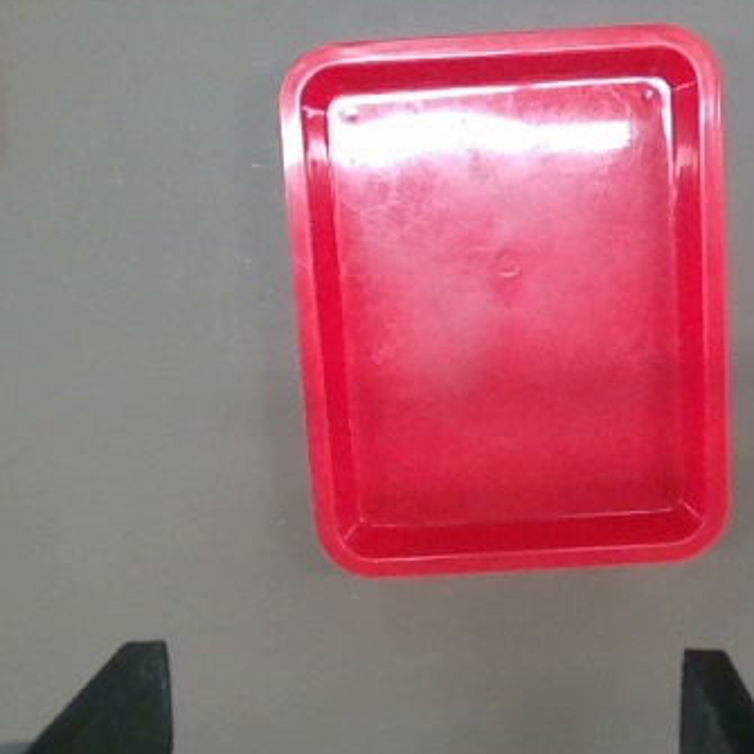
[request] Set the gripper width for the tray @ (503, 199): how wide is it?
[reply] 264 millimeters
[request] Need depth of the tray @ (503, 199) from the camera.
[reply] 556 millimeters
